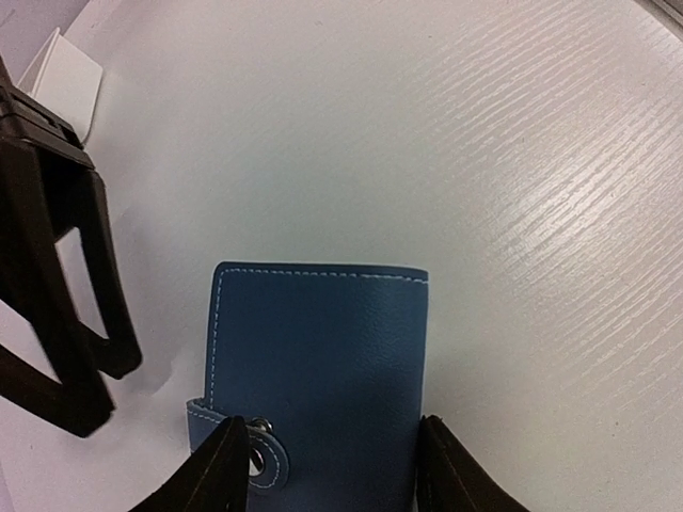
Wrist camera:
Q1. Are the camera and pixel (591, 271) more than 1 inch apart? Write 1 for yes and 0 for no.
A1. 1

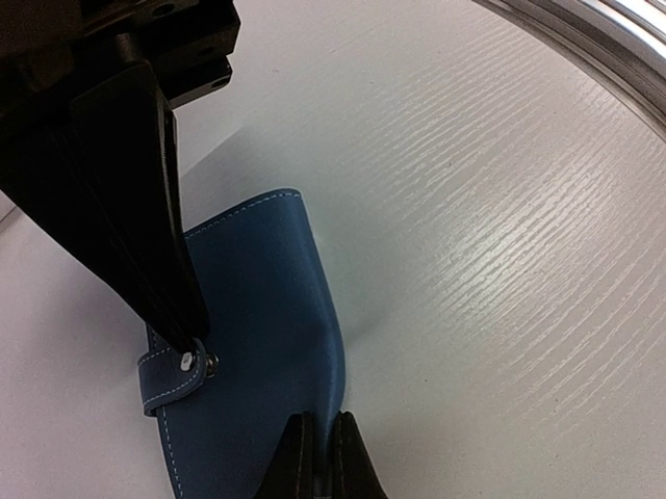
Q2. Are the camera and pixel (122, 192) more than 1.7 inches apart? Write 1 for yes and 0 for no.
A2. 1

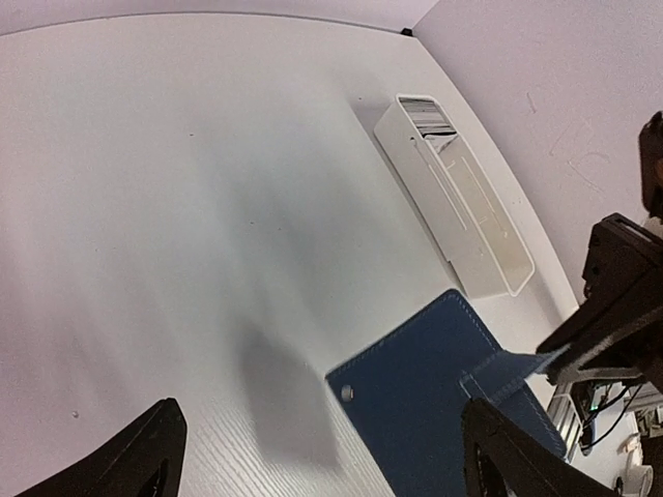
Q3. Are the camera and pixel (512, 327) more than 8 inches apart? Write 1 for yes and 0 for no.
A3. 1

